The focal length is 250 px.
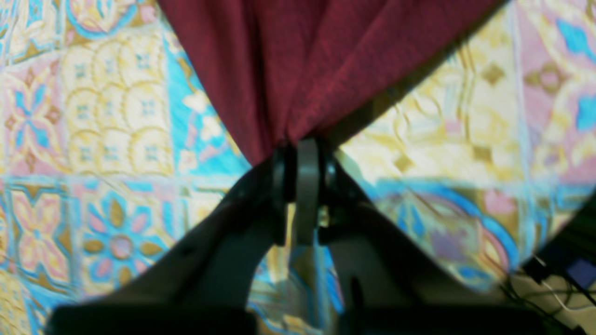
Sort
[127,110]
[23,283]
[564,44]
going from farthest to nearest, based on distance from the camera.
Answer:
[23,283] → [127,110] → [564,44]

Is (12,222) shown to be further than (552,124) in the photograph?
Yes

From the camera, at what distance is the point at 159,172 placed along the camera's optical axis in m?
0.15

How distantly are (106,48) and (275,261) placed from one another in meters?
0.17

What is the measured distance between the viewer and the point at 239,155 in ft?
0.45

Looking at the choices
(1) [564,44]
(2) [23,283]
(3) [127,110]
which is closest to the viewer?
(1) [564,44]

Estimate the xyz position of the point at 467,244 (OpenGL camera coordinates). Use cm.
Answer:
(7.0, -3.2, -10.7)

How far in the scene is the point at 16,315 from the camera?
0.687 feet

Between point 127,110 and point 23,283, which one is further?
point 23,283

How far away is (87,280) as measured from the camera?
0.582ft

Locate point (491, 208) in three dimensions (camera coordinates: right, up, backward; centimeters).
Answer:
(7.9, -1.6, -10.5)

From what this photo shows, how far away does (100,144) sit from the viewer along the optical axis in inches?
6.59

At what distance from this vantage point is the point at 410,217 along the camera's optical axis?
0.11 meters

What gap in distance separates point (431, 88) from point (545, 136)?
0.05 meters

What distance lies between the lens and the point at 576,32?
0.09m

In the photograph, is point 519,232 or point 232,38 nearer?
point 519,232

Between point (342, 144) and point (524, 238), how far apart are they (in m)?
0.09

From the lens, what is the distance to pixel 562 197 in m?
0.10

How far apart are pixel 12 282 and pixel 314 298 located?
266 mm

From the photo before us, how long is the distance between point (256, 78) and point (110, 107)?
11.1cm

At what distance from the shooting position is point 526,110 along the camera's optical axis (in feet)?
0.33

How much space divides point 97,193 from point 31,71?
11.2 cm

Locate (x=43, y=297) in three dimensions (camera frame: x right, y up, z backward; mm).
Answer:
(-206, -101, -195)
